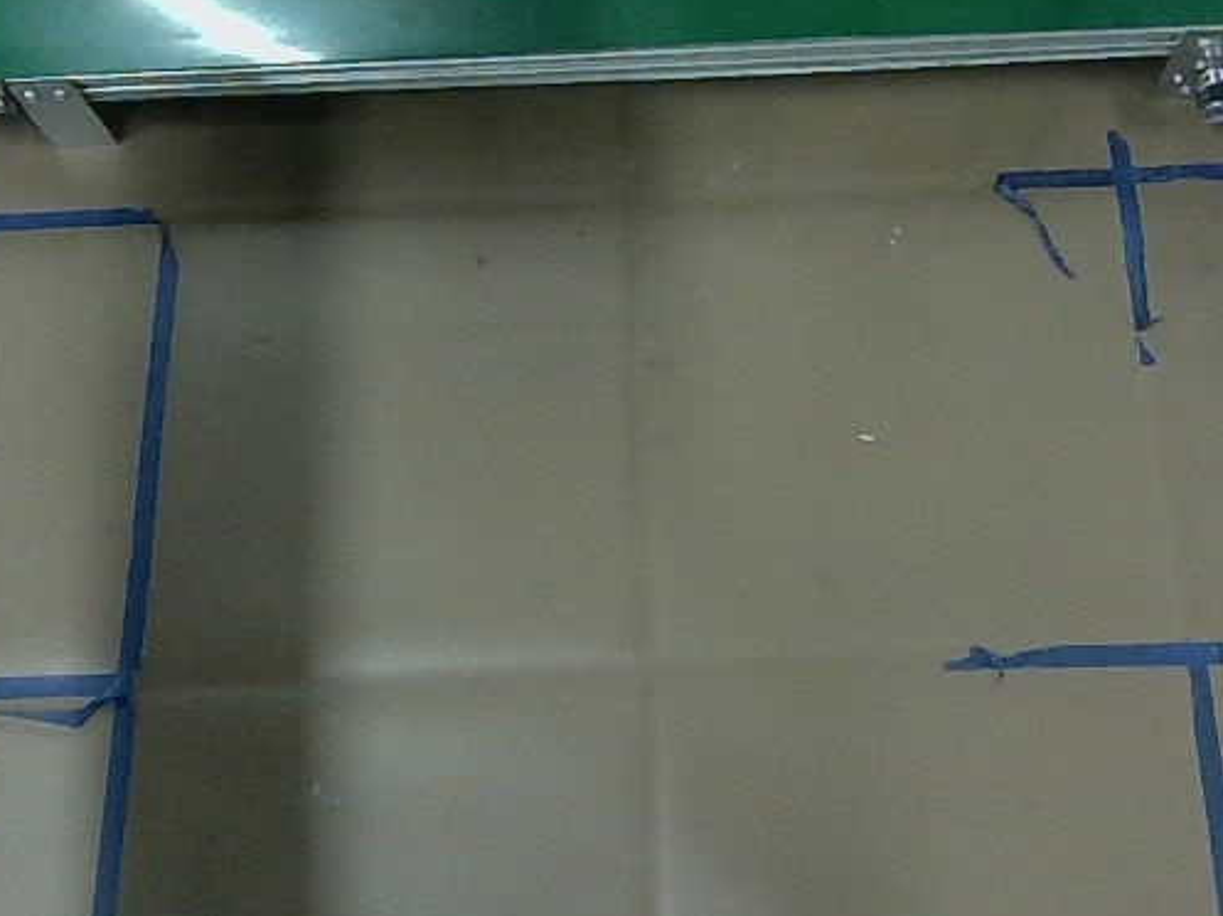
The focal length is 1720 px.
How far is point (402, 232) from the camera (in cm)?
88.1
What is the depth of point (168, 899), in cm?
75.8
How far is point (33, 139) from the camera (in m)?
0.915
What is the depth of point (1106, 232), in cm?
86.3
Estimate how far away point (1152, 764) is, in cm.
75.9
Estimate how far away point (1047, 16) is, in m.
0.835
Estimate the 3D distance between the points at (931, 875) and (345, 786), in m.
0.261
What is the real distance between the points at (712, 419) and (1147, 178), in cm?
25.6
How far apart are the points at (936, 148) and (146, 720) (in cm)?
47.6
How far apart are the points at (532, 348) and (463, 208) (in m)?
0.086
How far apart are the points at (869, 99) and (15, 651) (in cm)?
50.1
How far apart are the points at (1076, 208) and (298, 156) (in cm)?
40.2
